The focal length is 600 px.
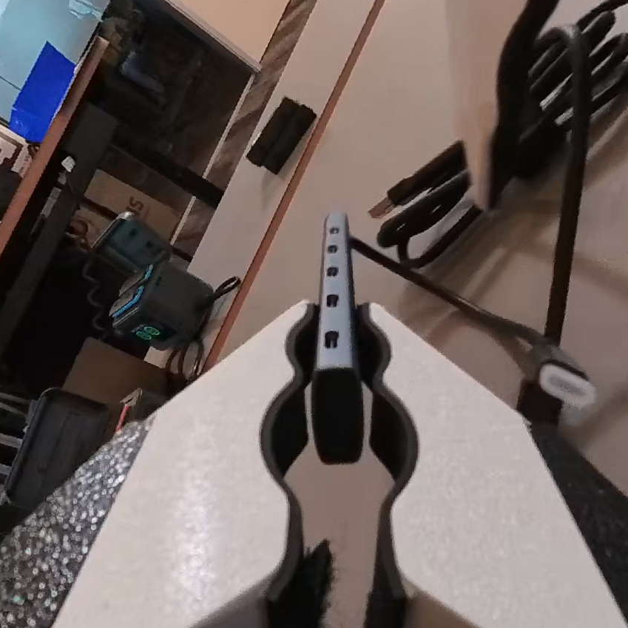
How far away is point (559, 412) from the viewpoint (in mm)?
174

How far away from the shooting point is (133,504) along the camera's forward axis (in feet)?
0.262

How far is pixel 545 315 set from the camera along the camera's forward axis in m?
0.197

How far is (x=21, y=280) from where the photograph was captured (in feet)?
4.963

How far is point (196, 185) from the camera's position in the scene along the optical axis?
2047 millimetres
